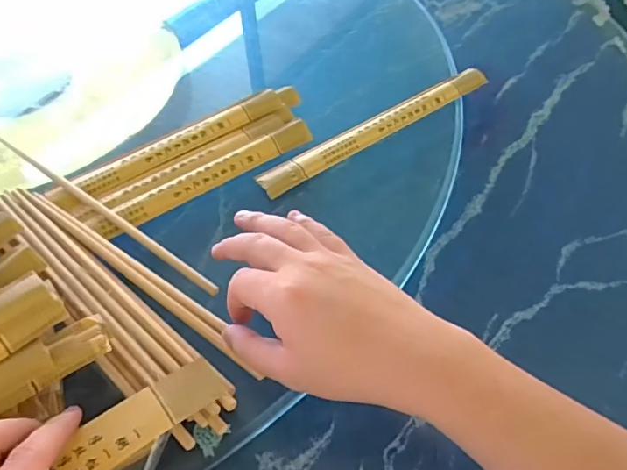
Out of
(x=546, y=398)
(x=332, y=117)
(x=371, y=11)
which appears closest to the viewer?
(x=546, y=398)

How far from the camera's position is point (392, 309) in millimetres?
287

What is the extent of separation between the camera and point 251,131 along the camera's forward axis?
1.541ft

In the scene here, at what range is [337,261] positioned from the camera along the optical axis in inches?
12.19

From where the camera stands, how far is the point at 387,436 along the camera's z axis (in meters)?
0.346

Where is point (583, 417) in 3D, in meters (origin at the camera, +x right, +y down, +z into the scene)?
(0.145, 0.098, 0.273)

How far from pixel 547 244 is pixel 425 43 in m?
0.278

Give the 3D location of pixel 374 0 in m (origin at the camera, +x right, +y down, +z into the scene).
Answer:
(0.078, -0.302, 0.654)

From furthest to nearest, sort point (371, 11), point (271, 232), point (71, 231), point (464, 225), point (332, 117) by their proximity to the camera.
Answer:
point (371, 11) → point (332, 117) → point (464, 225) → point (71, 231) → point (271, 232)

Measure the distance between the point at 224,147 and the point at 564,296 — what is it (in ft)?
1.028

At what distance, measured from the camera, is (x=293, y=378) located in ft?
0.939

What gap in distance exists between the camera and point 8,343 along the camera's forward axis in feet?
0.958

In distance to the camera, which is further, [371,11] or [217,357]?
[371,11]

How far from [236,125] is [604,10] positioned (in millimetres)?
884

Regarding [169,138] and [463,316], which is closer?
[463,316]

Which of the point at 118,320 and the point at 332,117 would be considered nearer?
the point at 118,320

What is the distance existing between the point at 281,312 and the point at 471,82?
354 mm

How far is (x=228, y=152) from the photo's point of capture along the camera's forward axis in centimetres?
45.6

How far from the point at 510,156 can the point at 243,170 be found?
0.265 metres

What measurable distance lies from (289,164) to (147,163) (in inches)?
4.92

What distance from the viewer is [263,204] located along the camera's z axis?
450 mm

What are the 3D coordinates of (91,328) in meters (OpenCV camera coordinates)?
(-0.137, 0.058, 0.311)

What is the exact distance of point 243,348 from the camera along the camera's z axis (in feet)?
1.033
